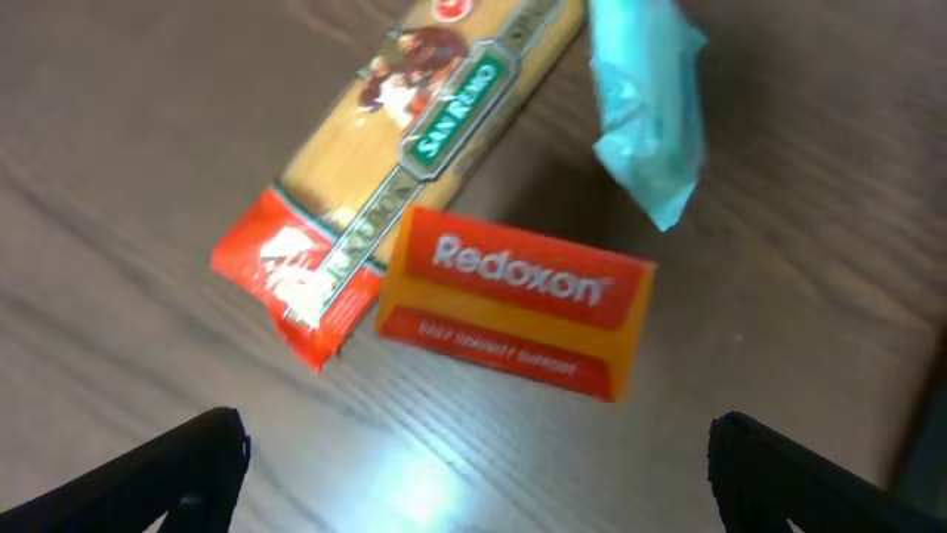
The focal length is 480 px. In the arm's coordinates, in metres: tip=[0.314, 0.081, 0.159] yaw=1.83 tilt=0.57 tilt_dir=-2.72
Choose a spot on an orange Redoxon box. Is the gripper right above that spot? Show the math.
Orange Redoxon box: at (518, 302)
Going straight down, the gripper lands at: (507, 360)
Offset right in the image ≈ 0.009 m
Offset up in the image ≈ 0.028 m
Image right, in the arm's axes = (cos(yaw), sin(yaw)) = (cos(1.83), sin(1.83)) = (-0.256, 0.967)
Image up, in the arm's axes = (-sin(yaw), cos(yaw)) = (-0.967, -0.256)
Move = offset right * image right + offset up * image up = 0.009 * (-0.256, 0.967) + 0.028 * (-0.967, -0.256) = (-0.029, 0.002) m
New position = tip + move = (0.314, 0.081) + (-0.029, 0.002) = (0.285, 0.083) m
Distance to move = sqrt((-0.029)^2 + 0.002^2) = 0.029 m
Lined up (within 0.02 m)? 0.029 >= 0.02, so no
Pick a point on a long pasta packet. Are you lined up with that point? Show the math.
Long pasta packet: at (401, 165)
Going straight down, the gripper lands at: (507, 360)
Offset right in the image ≈ -0.053 m
Offset up in the image ≈ 0.101 m
Image right, in the arm's axes = (cos(yaw), sin(yaw)) = (cos(1.83), sin(1.83)) = (-0.256, 0.967)
Image up, in the arm's axes = (-sin(yaw), cos(yaw)) = (-0.967, -0.256)
Move = offset right * image right + offset up * image up = -0.053 * (-0.256, 0.967) + 0.101 * (-0.967, -0.256) = (-0.084, -0.077) m
New position = tip + move = (0.314, 0.081) + (-0.084, -0.077) = (0.230, 0.004) m
Distance to move = sqrt((-0.084)^2 + (-0.077)^2) = 0.114 m
Lined up (within 0.02 m)? 0.114 >= 0.02, so no
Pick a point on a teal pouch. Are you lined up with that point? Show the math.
Teal pouch: at (650, 104)
Going straight down, the gripper lands at: (507, 360)
Offset right in the image ≈ 0.065 m
Offset up in the image ≈ 0.117 m
Image right, in the arm's axes = (cos(yaw), sin(yaw)) = (cos(1.83), sin(1.83)) = (-0.256, 0.967)
Image up, in the arm's axes = (-sin(yaw), cos(yaw)) = (-0.967, -0.256)
Move = offset right * image right + offset up * image up = 0.065 * (-0.256, 0.967) + 0.117 * (-0.967, -0.256) = (-0.130, 0.033) m
New position = tip + move = (0.314, 0.081) + (-0.130, 0.033) = (0.184, 0.114) m
Distance to move = sqrt((-0.130)^2 + 0.033^2) = 0.134 m
Lined up (within 0.02 m)? 0.134 >= 0.02, so no
